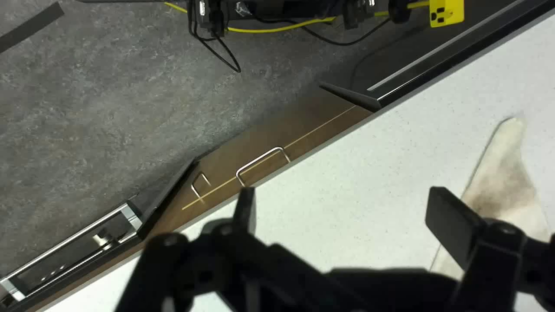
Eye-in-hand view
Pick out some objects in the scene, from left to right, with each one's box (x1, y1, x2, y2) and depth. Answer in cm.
brown wooden cabinet: [30, 88, 371, 311]; 73.9 cm
stained white cloth: [431, 118, 550, 279]; 51.2 cm

